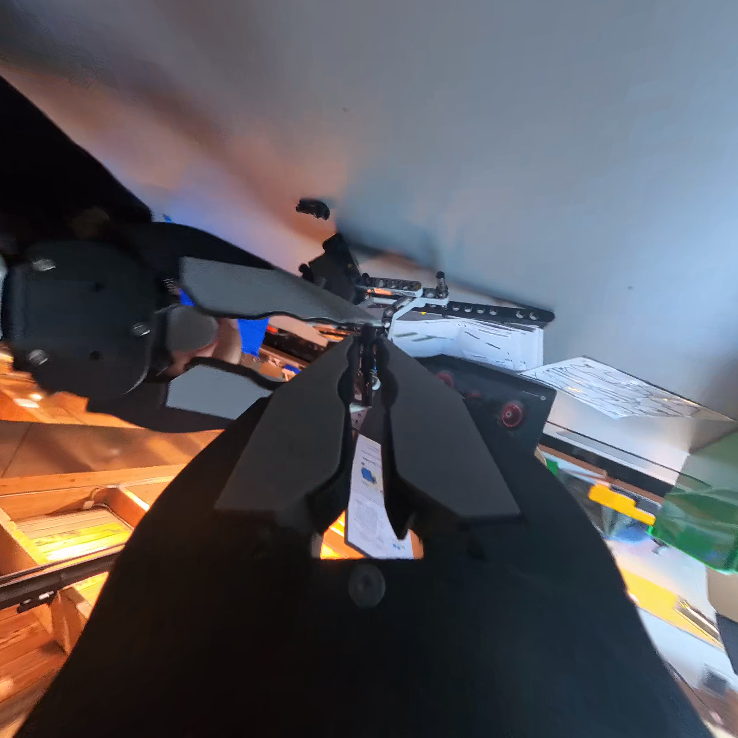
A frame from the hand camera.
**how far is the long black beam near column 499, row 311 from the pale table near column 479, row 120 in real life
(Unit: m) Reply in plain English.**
Roughly 0.121 metres.

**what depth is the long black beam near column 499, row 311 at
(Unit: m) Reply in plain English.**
The camera is 0.201 metres from the long black beam near column 499, row 311.

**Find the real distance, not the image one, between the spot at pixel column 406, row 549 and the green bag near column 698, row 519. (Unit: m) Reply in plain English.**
approx 0.509 metres

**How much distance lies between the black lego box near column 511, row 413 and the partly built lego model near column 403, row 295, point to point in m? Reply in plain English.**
The distance is about 0.230 metres.

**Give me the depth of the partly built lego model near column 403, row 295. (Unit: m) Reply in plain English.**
Depth: 0.203 metres.

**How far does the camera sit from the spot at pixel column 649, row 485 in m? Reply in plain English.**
Depth: 1.546 metres.

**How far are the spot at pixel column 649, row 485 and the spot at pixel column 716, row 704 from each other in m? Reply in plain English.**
They're about 6.795 metres apart.

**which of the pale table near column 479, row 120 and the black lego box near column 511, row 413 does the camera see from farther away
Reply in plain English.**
It would be the black lego box.

